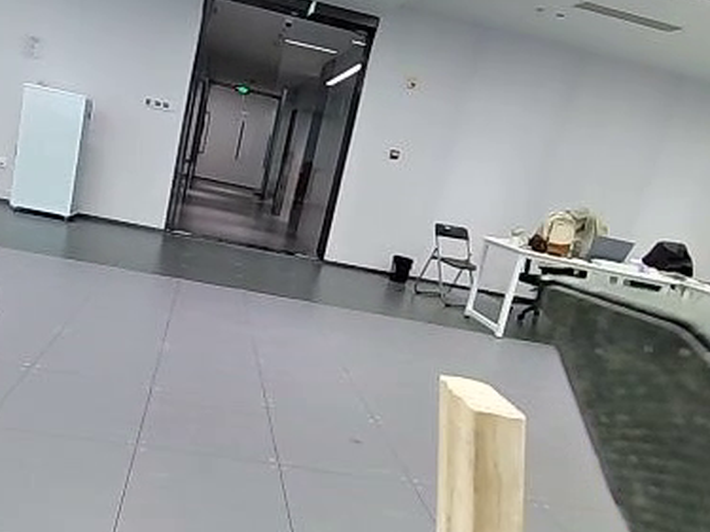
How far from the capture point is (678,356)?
6.9 centimetres

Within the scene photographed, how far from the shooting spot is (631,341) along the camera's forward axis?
0.076 metres

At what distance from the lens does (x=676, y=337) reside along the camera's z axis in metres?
0.069

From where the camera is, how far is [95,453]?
65.03 inches
